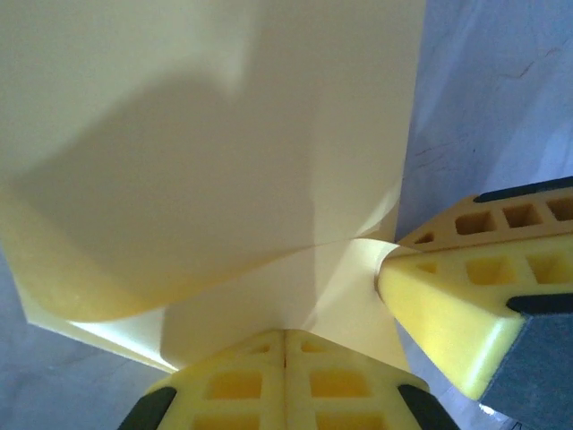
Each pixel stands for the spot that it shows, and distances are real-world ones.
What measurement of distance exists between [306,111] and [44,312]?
0.06m

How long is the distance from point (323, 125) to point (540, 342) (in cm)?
6.7

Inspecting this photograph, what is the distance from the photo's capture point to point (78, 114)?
0.181ft

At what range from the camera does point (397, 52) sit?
3.70 inches

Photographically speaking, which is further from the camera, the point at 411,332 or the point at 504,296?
the point at 411,332

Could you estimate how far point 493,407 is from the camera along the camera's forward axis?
0.09m

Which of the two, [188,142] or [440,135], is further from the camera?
[440,135]

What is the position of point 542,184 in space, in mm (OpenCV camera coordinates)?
(79, -9, 105)

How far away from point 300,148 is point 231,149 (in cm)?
1.8

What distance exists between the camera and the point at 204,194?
0.07 metres

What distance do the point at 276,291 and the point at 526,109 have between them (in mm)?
141

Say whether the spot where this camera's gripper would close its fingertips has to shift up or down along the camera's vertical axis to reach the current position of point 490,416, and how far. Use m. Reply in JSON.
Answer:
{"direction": "down", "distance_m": 0.093}

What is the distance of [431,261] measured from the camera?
97 mm

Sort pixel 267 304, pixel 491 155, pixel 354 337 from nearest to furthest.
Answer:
pixel 267 304 → pixel 354 337 → pixel 491 155

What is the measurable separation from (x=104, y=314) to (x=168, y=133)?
0.116 feet

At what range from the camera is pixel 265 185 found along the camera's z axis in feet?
0.26

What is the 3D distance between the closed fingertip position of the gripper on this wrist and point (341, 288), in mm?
24

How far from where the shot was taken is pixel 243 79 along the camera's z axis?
69 mm

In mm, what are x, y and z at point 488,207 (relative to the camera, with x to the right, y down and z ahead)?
(63, -3, 106)

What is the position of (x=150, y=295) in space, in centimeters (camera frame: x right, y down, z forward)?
(-2.6, 1.5, 6.9)

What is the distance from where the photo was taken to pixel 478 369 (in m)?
0.08

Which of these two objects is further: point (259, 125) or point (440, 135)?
point (440, 135)

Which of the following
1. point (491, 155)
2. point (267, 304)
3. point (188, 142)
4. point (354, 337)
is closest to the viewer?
point (188, 142)

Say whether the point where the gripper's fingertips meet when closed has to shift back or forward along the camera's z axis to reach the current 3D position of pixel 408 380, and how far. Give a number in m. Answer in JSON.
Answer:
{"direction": "back", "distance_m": 0.028}

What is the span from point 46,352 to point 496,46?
0.16 meters

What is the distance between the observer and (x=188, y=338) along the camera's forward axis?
75 mm

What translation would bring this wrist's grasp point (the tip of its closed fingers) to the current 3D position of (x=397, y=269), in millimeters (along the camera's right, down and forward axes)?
(32, -20, 7)
